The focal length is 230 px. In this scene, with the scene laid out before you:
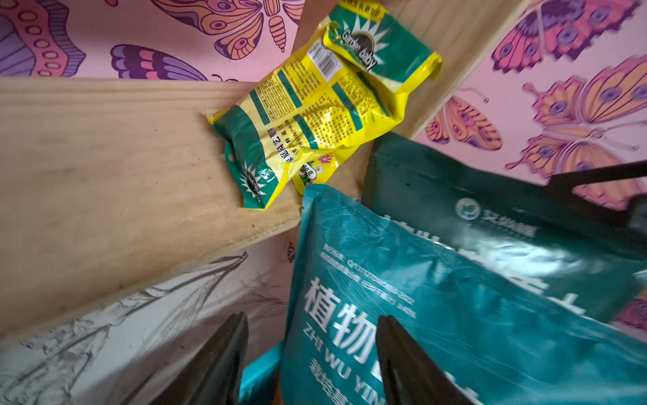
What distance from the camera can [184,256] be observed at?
0.154 metres

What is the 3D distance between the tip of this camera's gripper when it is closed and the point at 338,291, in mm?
81

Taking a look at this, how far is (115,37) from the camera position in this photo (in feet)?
1.114

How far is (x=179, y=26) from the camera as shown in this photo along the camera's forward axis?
37.3 cm

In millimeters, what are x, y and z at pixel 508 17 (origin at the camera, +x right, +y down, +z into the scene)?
(119, -103, 137)

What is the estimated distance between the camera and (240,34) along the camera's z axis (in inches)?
16.97

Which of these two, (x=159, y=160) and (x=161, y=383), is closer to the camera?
(x=159, y=160)

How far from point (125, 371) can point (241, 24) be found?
20.52 inches

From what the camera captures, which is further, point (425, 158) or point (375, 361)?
point (425, 158)

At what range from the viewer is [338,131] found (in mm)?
180

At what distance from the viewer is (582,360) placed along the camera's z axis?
0.395 feet

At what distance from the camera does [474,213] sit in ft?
0.611

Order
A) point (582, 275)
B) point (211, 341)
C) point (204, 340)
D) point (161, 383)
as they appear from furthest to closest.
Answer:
point (204, 340) → point (161, 383) → point (582, 275) → point (211, 341)

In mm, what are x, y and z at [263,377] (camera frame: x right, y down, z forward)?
(-49, 166, 224)

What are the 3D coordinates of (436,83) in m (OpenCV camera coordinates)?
(0.095, -0.083, 0.174)

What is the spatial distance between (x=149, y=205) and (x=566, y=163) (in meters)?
0.654

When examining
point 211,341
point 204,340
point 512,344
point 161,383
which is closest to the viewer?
point 211,341

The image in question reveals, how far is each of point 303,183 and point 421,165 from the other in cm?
10.7

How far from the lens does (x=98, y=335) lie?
270 millimetres

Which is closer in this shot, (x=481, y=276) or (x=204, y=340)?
(x=481, y=276)

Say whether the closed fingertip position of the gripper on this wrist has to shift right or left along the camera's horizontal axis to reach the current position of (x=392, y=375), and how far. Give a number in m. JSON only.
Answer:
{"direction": "right", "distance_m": 0.028}

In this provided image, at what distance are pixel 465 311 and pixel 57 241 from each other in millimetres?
254

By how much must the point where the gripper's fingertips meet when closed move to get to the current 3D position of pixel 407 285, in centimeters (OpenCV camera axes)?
(6.8, 0.8, 6.8)

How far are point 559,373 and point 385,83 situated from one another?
19.1 cm

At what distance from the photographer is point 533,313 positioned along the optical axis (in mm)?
134

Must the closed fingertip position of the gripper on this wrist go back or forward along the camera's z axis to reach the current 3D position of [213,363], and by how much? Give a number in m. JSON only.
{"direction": "back", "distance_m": 0.028}
